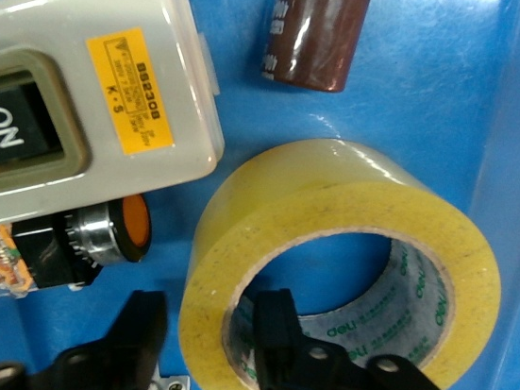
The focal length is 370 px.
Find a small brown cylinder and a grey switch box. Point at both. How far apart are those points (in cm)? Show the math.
Small brown cylinder: at (320, 17), depth ≈ 11.0 cm
Grey switch box: at (60, 91), depth ≈ 9.2 cm
Difference across the image ≈ 7.5 cm
Depth difference = 11.0 - 9.2 = 1.8 cm
Distance = √(difference across the image² + depth difference²) = √(7.5² + 1.8²) = 7.7 cm
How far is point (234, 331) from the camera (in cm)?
14.6
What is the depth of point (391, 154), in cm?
15.4
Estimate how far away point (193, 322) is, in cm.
12.4
